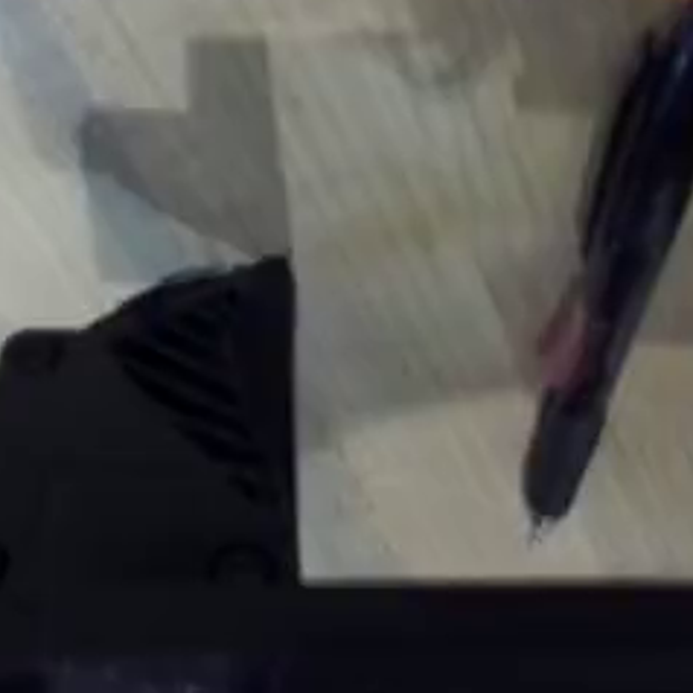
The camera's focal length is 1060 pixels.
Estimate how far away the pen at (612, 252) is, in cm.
18.7
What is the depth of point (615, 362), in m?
0.216
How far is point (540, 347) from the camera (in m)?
0.221
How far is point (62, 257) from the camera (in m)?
0.211
